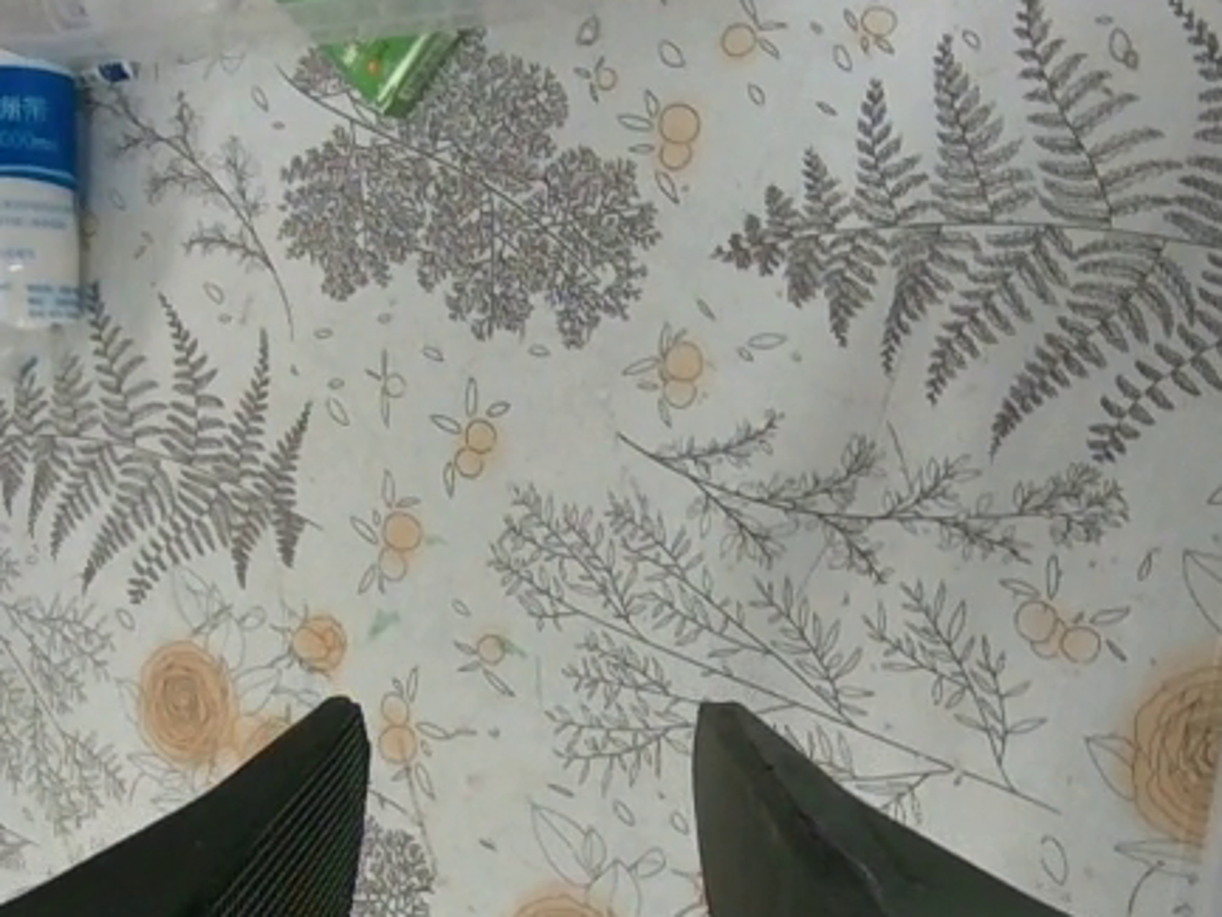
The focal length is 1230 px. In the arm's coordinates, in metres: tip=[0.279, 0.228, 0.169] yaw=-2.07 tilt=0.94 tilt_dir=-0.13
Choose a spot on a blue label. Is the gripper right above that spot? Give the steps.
Blue label: at (12, 97)
Spot straight below the gripper: (841, 629)
Error right in the picture: about -0.238 m
Error up in the picture: about 0.157 m
Picture right, in the arm's axes = (cos(yaw), sin(yaw)) = (cos(-2.07), sin(-2.07)) = (-0.479, -0.878)
Picture up, in the arm's axes = (-sin(yaw), cos(yaw)) = (0.878, -0.479)
Move = error right * picture right + error up * picture up = -0.238 * (-0.479, -0.878) + 0.157 * (0.878, -0.479) = (0.252, 0.134) m
Target = tip + move = (0.279, 0.228) + (0.252, 0.134) = (0.531, 0.362) m
Distance to move = sqrt(0.252^2 + 0.134^2) = 0.285 m
Lined up (within 0.02 m)? 0.285 >= 0.02, so no
